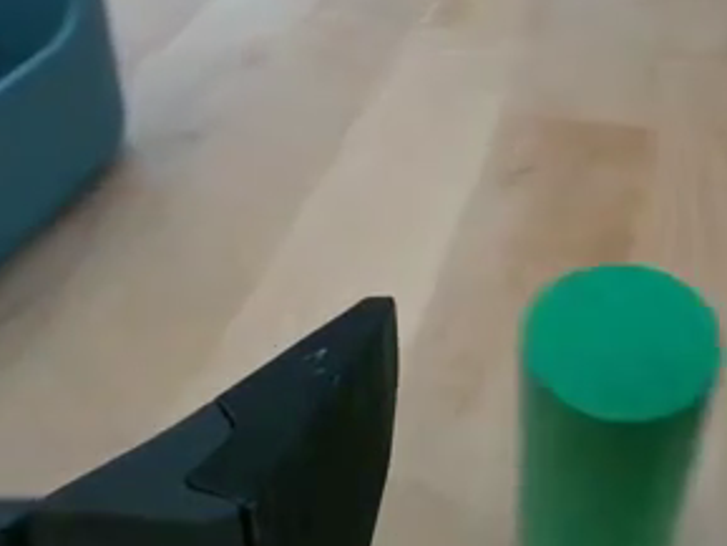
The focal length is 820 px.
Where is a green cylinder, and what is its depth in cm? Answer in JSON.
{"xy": [620, 325], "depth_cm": 11.9}
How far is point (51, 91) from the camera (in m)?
0.213
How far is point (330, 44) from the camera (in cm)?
30.4
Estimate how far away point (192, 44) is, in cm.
30.9
